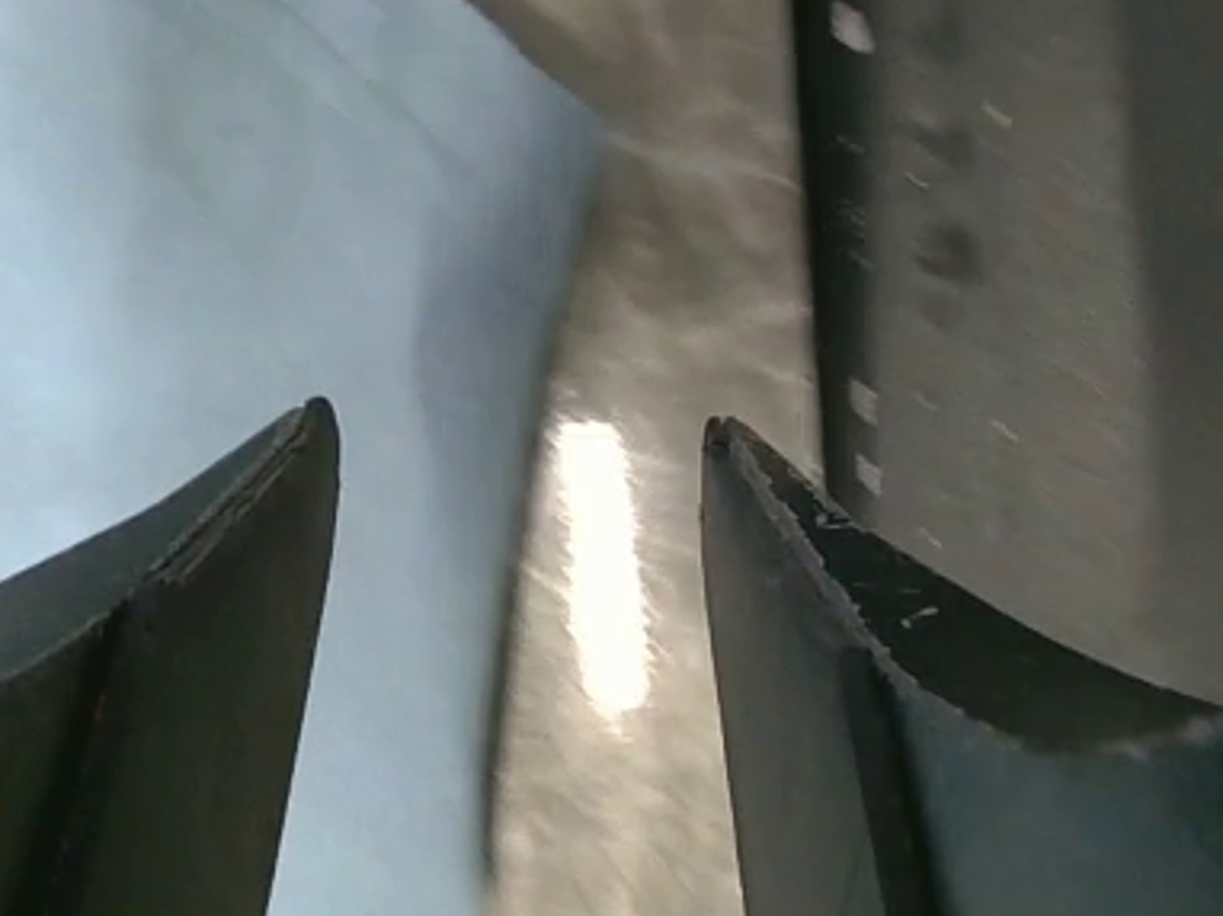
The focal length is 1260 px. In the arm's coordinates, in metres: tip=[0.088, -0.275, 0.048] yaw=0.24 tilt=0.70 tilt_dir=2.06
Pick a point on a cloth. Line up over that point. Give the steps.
Cloth: pixel (11, 142)
Spot straight below the gripper: (582, 359)
Gap right in the image ~ -0.093 m
Gap up in the image ~ 0.030 m
Image right, in the arm's axes = (cos(yaw), sin(yaw)) = (cos(0.24), sin(0.24)) = (0.971, 0.238)
Image up, in the arm's axes = (-sin(yaw), cos(yaw)) = (-0.238, 0.971)
Move = gap right * image right + gap up * image up = -0.093 * (0.971, 0.238) + 0.030 * (-0.238, 0.971) = (-0.097, 0.007) m
Target = tip + move = (0.088, -0.275) + (-0.097, 0.007) = (-0.009, -0.268) m
Length of the move = sqrt((-0.097)**2 + 0.007**2) = 0.097 m
Lined up to begin with (within 0.02 m)? 0.097 >= 0.02, so no
